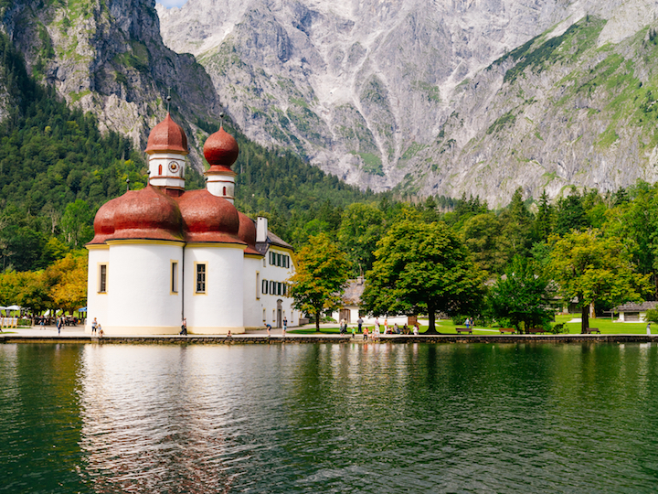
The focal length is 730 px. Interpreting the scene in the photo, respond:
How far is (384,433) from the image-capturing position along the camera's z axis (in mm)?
23021

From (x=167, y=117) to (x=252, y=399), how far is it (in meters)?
56.7

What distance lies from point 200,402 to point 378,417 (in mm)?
7073

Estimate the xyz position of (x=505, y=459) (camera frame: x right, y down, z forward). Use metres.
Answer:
(4.80, 5.77, 19.79)

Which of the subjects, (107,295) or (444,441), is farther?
(107,295)

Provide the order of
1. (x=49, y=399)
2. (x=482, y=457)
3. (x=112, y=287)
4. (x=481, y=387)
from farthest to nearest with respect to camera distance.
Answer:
(x=112, y=287)
(x=481, y=387)
(x=49, y=399)
(x=482, y=457)

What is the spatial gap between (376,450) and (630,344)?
55751 millimetres

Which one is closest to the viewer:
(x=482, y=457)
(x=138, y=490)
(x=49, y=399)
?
(x=138, y=490)

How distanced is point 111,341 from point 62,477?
46283 mm

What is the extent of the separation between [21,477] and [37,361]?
2820cm

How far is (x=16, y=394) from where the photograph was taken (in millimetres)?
29233

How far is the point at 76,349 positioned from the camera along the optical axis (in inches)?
2166

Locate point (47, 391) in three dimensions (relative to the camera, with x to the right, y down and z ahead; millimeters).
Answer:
(-11735, 6050, 30212)

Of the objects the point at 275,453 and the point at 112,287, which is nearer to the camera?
the point at 275,453

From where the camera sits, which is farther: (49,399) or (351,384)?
(351,384)

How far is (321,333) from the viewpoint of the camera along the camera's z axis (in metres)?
76.1

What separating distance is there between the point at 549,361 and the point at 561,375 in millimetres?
8401

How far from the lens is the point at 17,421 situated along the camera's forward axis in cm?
2370

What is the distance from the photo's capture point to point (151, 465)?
1864 centimetres

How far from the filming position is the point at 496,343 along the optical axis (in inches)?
2618

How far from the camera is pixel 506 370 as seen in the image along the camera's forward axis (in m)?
40.9

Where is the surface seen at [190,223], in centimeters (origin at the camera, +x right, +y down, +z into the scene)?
(-1320, -222, 6910)

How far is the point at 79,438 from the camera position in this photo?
69.9 ft
